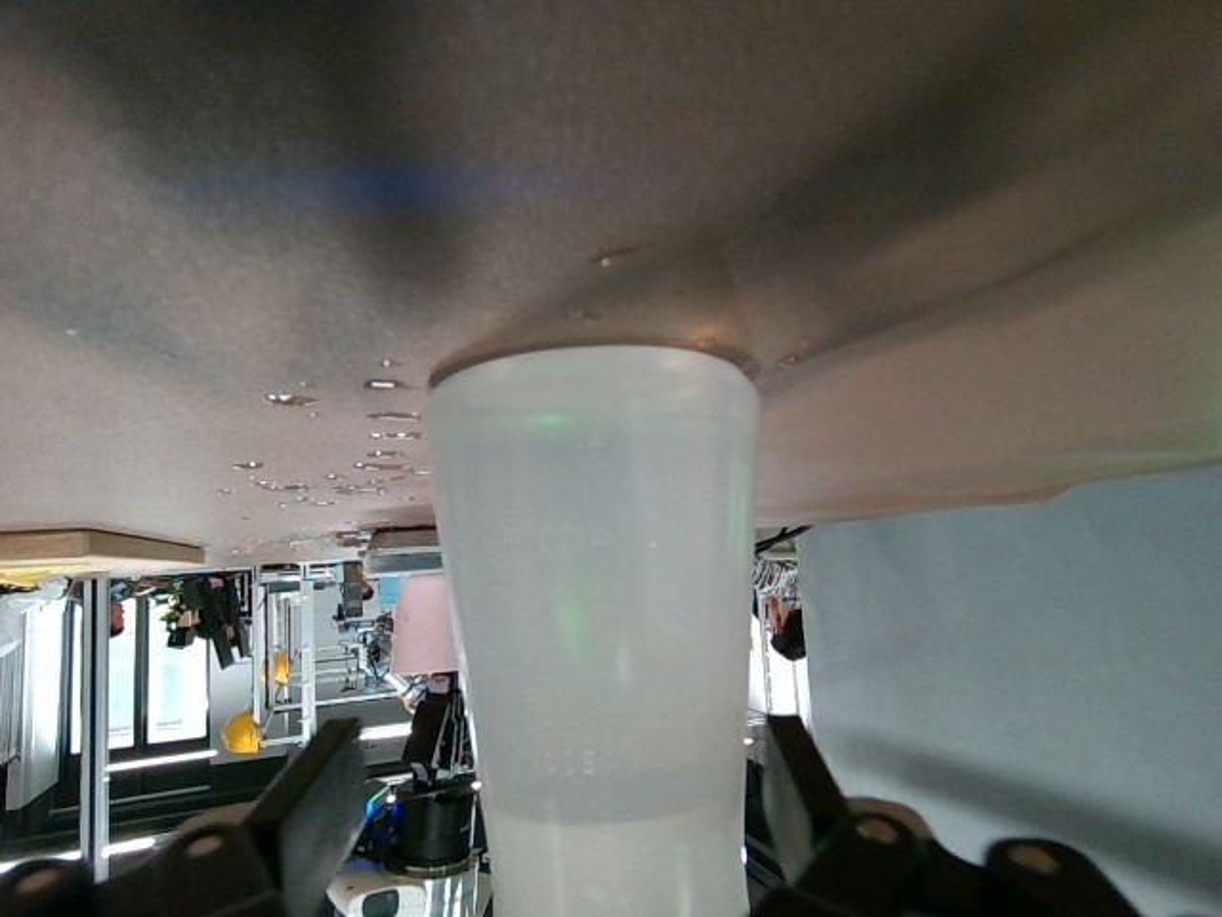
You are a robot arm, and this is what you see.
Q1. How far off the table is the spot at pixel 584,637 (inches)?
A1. 2.0 inches

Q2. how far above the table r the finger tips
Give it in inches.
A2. 2.9 inches

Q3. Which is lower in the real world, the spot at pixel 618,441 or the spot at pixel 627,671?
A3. The spot at pixel 618,441

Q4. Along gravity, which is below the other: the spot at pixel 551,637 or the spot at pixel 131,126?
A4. The spot at pixel 131,126

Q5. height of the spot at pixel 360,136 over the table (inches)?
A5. 0.0 inches

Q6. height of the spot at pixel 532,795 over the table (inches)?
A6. 3.1 inches

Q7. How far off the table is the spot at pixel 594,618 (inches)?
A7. 1.9 inches

